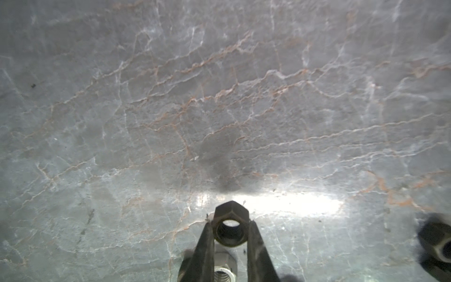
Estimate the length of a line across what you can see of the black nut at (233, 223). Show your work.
Physical size ≈ 2.0 cm
Edges: (212, 222), (248, 225)
Apparent size = √((248 − 212)² + (225 − 222)²) = 36 px
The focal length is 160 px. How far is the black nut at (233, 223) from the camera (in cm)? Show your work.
Depth = focal length × physical size ÷ apparent size = 160 × 2.0 ÷ 36 = 8.9 cm
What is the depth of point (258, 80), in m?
0.10
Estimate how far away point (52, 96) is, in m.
0.11
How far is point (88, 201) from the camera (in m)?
0.12
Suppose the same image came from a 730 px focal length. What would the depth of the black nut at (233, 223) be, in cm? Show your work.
Depth = focal length × physical size ÷ apparent size = 730 × 2.0 ÷ 36 = 40.6 cm
